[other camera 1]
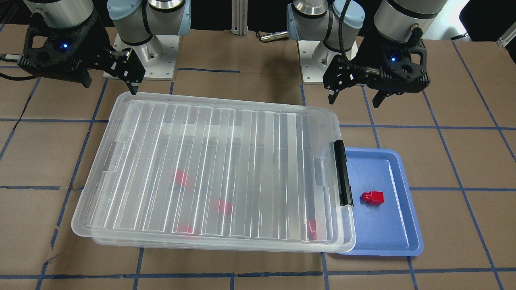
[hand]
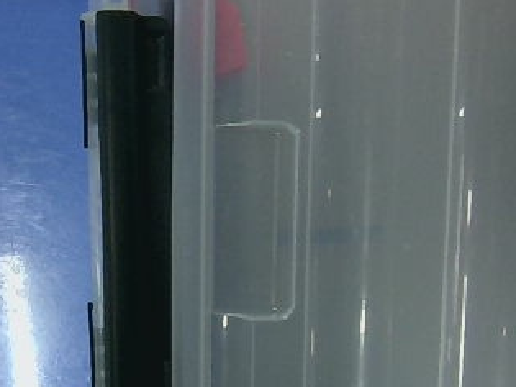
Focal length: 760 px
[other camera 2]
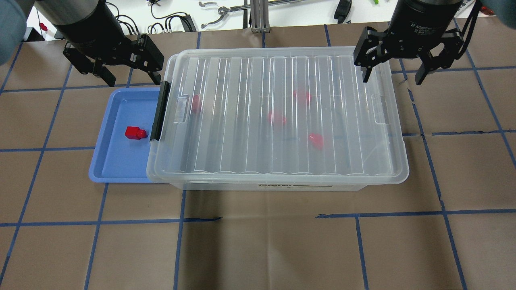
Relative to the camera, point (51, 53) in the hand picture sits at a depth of 477 mm.
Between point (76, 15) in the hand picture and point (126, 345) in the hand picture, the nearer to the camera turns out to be point (126, 345) in the hand picture.
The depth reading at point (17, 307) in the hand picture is 479 mm.
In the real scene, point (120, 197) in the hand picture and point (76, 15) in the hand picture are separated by 208 mm, point to point.
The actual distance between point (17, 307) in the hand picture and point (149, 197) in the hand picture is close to 209 mm.
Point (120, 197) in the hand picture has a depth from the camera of 312 mm.
